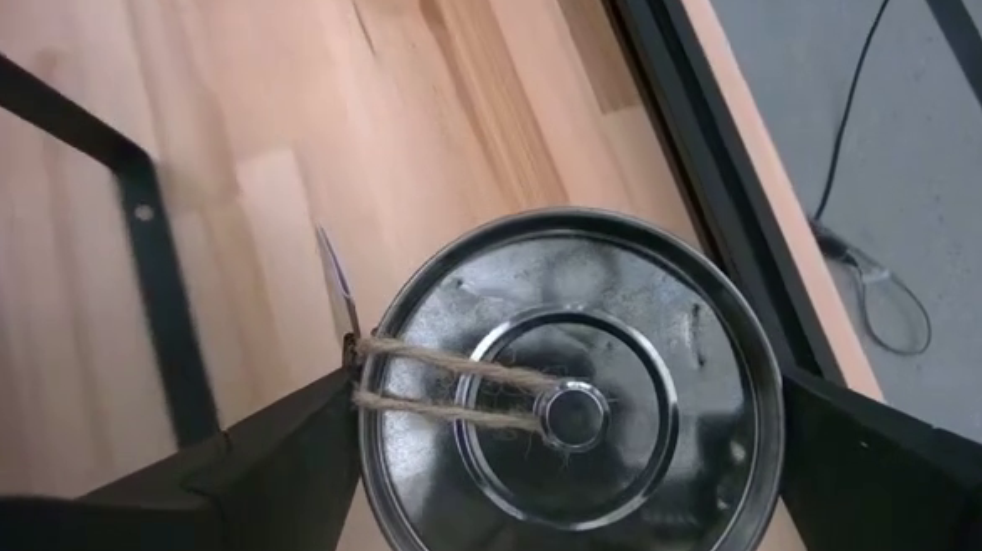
[request] What is the full left/right, up/down, forward/back move of the jaws toward the silvery round tin located at <567, 399>? Answer in a sentence.
[reply] I'd say 0.001 meters to the right, 0.002 meters down and 0.002 meters back.
